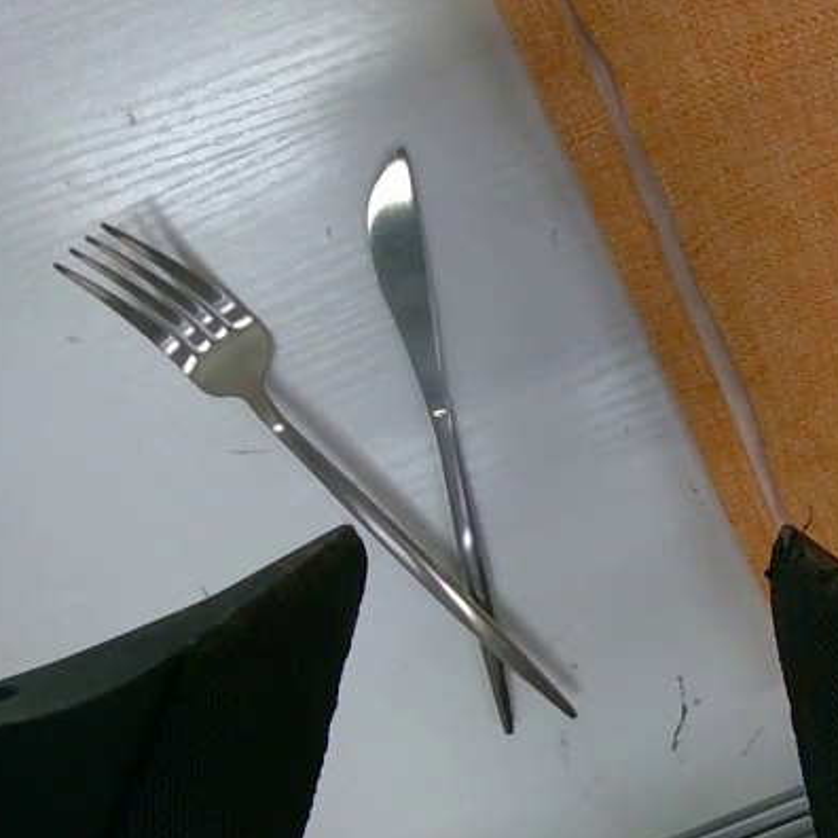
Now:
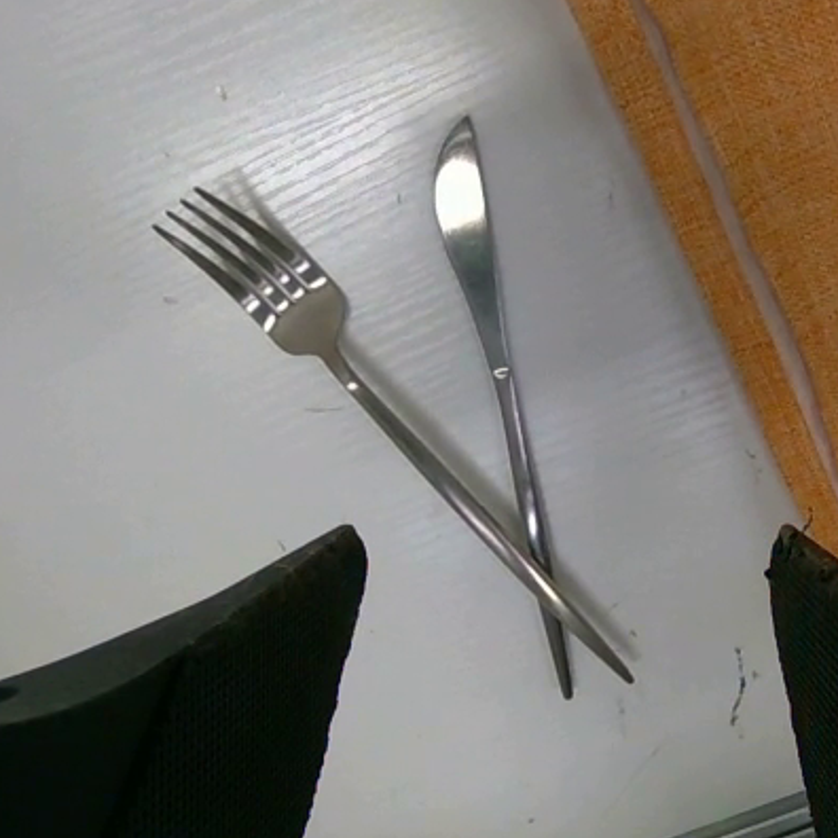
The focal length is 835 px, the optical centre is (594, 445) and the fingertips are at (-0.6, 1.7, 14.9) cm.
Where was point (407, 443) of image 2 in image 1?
[339, 487]
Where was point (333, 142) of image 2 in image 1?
[256, 172]
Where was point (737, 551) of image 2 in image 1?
[681, 584]
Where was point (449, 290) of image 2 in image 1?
[383, 329]
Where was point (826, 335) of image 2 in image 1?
[771, 374]
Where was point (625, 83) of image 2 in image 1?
[570, 121]
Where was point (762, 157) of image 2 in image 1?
[710, 197]
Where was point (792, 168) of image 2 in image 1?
[739, 207]
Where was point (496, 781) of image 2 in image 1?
[436, 817]
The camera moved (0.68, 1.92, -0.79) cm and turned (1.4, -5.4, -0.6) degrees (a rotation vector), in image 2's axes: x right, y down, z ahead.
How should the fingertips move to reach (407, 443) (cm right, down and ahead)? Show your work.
In image 1: (339, 487)
Lens distortion: small
Without the rotation = (339, 487) rotated by (-1.4, 5.4, 0.6) degrees = (422, 504)
Parallax in y = 504 − 443 = 61 px
Pixels from centre = 504 − 445 = 59 px
Depth = (focal length × move down − pixels from centre × move ahead) / parallax = (835 × 1.92 − 59 × (-0.79)) / 61 = (1603.2 − (-46.61)) / 61 = 1649.81 / 61 = 27.0 cm
Right of the camera = (x − centre x) × depth / focal length = (407 − 594) × 27.0 / 835 = -6.0 cm
Down from the camera = (y − centre y) × depth / focal length = (443 − 445) × 27.0 / 835 = -0.1 cm
From the fingertips = (right, down, depth) − fingertips = (-6.0, -0.1, 27.0) − (-0.6, 1.7, 14.9) = (-5.4, -1.8, 12.1) cm
Between the fingers? no
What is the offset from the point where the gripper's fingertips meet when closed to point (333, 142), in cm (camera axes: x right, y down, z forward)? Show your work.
In image 1: (256, 172)
Lens distortion: small
Without the rotation = (256, 172) rotated by (-1.4, 5.4, 0.6) degrees = (349, 200)
Parallax in y = 200 − 142 = 58 px
Pixels from centre = 200 − 445 = -245 px
Depth = (focal length × move down − pixels from centre × move ahead) / parallax = (835 × 1.92 − (-245) × (-0.79)) / 58 = (1603.2 − 193.55) / 58 = 1409.65 / 58 = 24.3 cm
Right of the camera = (x − centre x) × depth / focal length = (333 − 594) × 24.3 / 835 = -7.6 cm
Down from the camera = (y − centre y) × depth / focal length = (142 − 445) × 24.3 / 835 = -8.8 cm
From the fingertips = (right, down, depth) − fingertips = (-7.6, -8.8, 24.3) − (-0.6, 1.7, 14.9) = (-7.0, -10.5, 9.4) cm
Between the fingers? no
